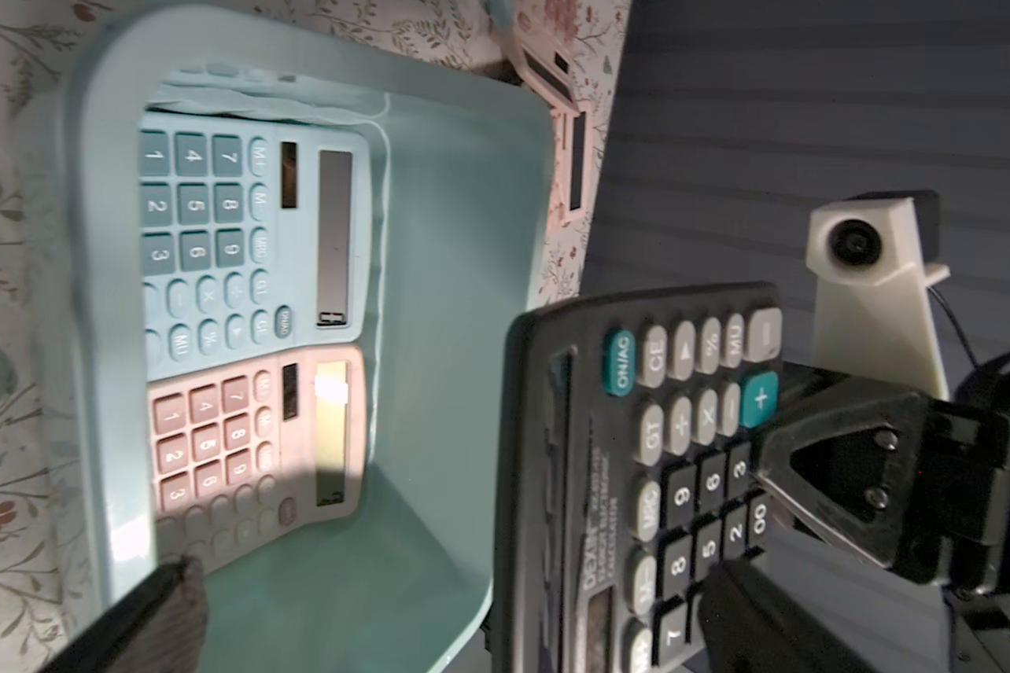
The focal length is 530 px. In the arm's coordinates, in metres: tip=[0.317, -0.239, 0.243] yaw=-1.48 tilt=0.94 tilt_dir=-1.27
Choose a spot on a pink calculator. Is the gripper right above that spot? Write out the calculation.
Pink calculator: pixel (260, 424)
Going straight down, the gripper lands at: (19, 315)
Offset right in the picture ≈ 0.090 m
Offset up in the picture ≈ -0.083 m
Picture right, in the arm's axes = (cos(yaw), sin(yaw)) = (cos(-1.48), sin(-1.48)) = (0.091, -0.996)
Picture up, in the arm's axes = (-sin(yaw), cos(yaw)) = (0.996, 0.091)
Move = offset right × picture right + offset up × picture up = 0.090 × (0.091, -0.996) + (-0.083) × (0.996, 0.091) = (-0.074, -0.097) m
Target = tip + move = (0.317, -0.239) + (-0.074, -0.097) = (0.243, -0.336) m
Length of the move = √((-0.074)² + (-0.097)²) = 0.122 m
Lined up (within 0.02 m)? 0.122 ≥ 0.02, so no
